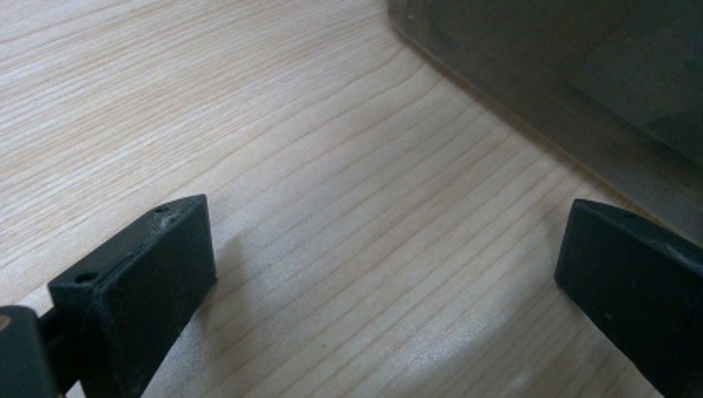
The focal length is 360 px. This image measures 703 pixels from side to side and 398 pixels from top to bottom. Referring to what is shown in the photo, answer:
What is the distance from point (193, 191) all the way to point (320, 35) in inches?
2.92

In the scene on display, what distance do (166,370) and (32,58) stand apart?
124mm

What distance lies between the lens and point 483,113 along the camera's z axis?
4.68 inches

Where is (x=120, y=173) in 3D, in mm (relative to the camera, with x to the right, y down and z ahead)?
(-71, -8, 109)

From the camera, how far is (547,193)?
107 mm

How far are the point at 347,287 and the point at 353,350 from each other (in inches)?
0.61

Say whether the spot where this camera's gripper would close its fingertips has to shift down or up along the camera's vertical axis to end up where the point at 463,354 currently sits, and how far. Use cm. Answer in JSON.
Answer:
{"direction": "down", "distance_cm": 3.1}

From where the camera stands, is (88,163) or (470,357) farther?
(88,163)

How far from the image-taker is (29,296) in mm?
94

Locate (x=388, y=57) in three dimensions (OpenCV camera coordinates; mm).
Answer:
(13, -51, 129)

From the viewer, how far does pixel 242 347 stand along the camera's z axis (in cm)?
8.9

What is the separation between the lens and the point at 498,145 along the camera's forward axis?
114 mm

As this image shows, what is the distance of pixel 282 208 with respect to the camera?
0.343 feet

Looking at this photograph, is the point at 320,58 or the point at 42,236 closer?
the point at 42,236

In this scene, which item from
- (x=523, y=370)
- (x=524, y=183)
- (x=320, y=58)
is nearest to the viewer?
(x=523, y=370)

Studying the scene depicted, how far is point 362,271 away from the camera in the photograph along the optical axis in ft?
0.318

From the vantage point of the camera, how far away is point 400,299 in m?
0.094

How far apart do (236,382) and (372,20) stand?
129 mm

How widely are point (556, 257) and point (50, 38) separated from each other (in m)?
0.188

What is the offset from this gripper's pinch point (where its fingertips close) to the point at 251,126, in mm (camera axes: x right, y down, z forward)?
(-42, -31, 3)

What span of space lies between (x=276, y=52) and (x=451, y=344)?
0.112m

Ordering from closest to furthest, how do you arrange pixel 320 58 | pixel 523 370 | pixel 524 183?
pixel 523 370
pixel 524 183
pixel 320 58

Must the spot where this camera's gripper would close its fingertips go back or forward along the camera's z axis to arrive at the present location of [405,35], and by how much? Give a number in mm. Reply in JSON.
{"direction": "forward", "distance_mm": 19}

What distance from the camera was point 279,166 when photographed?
0.362ft

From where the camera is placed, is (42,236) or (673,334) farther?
(42,236)

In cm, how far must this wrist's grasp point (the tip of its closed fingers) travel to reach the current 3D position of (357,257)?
1.9

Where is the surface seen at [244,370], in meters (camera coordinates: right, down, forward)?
(-0.026, 0.041, 0.086)
